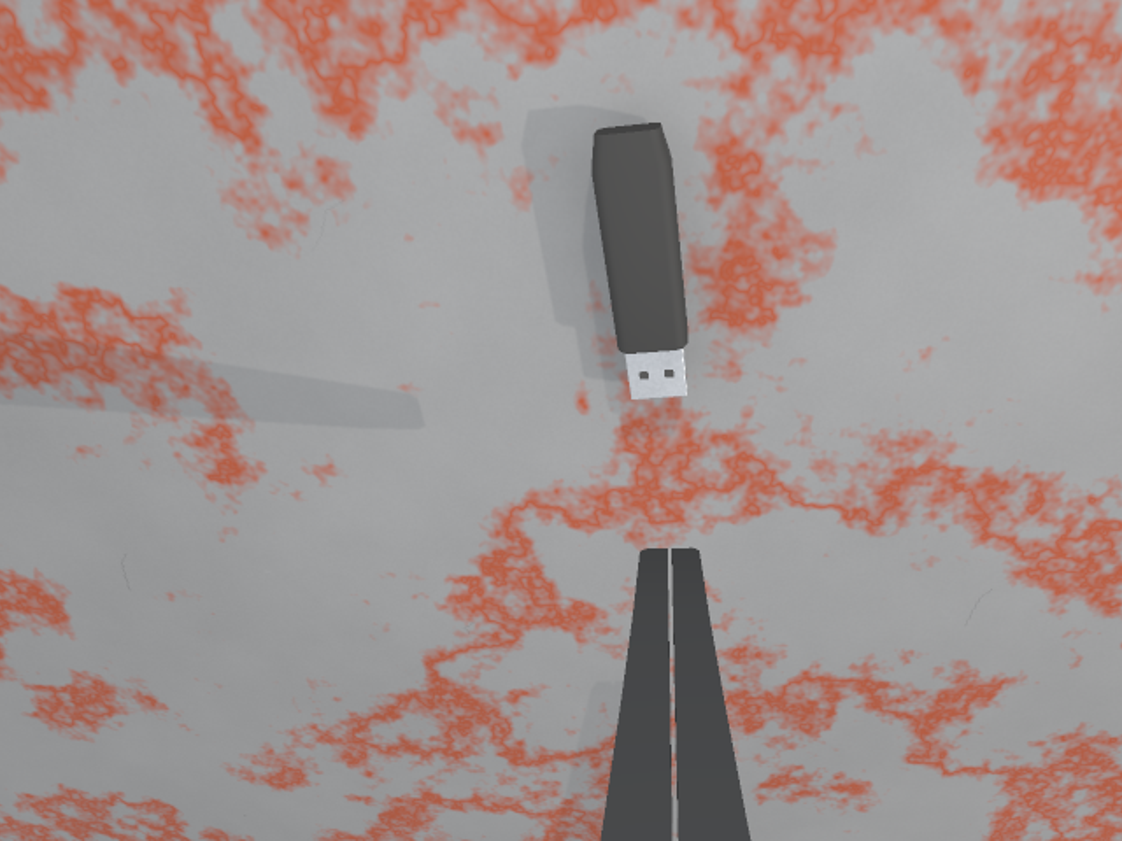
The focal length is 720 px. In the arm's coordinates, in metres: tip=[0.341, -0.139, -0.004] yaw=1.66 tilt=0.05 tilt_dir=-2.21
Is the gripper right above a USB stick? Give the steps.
USB stick: pixel (642, 254)
Where the gripper would land: (674, 446)
Offset right in the picture ~ -0.006 m
Offset up in the picture ~ 0.049 m
Picture right, in the arm's axes = (cos(yaw), sin(yaw)) = (cos(1.66), sin(1.66)) = (-0.089, 0.996)
Picture up, in the arm's axes = (-sin(yaw), cos(yaw)) = (-0.996, -0.089)
Move = offset right * picture right + offset up * picture up = -0.006 * (-0.089, 0.996) + 0.049 * (-0.996, -0.089) = (-0.048, -0.010) m
Target = tip + move = (0.341, -0.139) + (-0.048, -0.010) = (0.293, -0.149) m
Distance to move = sqrt((-0.048)**2 + (-0.010)**2) = 0.049 m
Lined up (within 0.02 m)? 0.049 >= 0.02, so no
